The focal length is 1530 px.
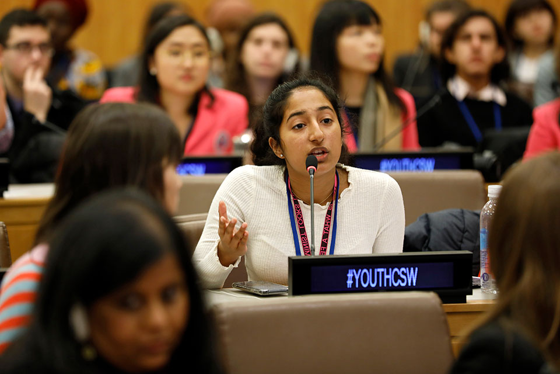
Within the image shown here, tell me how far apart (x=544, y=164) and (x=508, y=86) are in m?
7.85

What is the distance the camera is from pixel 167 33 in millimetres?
8070

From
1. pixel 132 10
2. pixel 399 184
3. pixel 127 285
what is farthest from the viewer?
pixel 132 10

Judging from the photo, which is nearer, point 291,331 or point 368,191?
point 291,331

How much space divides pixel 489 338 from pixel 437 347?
599 mm

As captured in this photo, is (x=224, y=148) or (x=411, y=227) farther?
(x=224, y=148)

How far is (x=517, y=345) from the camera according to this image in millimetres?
2227

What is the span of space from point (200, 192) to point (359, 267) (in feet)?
7.19

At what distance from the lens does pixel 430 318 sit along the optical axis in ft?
9.29

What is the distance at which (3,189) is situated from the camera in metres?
5.99

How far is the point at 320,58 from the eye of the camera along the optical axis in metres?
8.20

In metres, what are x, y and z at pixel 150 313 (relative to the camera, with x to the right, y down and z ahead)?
(-0.17, 0.16, 1.96)

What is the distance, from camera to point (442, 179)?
5.62m

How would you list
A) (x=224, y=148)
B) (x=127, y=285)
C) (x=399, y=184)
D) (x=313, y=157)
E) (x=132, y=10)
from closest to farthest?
(x=127, y=285) → (x=313, y=157) → (x=399, y=184) → (x=224, y=148) → (x=132, y=10)

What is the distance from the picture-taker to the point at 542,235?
7.58 ft

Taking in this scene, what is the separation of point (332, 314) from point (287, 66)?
694cm

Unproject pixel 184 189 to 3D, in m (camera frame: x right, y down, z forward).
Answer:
(-0.35, 0.01, 5.57)

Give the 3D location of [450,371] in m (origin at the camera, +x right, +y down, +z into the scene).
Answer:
(0.26, 0.28, 2.32)

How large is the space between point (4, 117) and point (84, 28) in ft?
19.8

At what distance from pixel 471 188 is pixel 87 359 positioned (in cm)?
381

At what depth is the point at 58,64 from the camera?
33.6 feet

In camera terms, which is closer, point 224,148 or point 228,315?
point 228,315

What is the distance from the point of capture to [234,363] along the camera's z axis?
2676 millimetres
